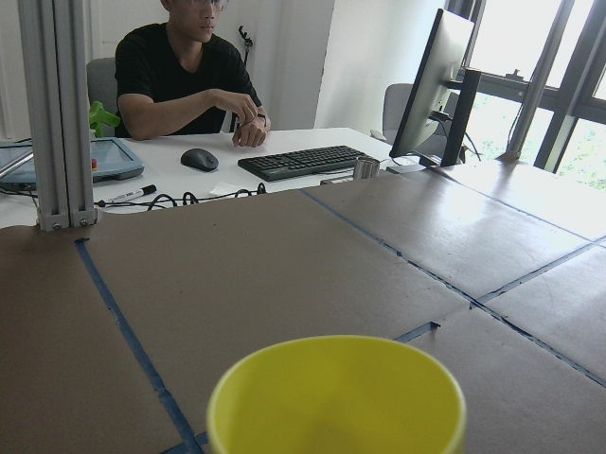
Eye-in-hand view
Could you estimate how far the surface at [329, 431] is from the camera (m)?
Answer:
0.189 m
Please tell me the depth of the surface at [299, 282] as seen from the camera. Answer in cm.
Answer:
56.4 cm
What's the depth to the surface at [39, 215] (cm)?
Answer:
57.3 cm
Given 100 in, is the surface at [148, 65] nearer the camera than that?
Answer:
yep
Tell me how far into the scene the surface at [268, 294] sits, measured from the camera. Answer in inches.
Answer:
20.9 in
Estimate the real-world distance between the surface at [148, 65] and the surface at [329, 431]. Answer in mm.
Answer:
1382 mm
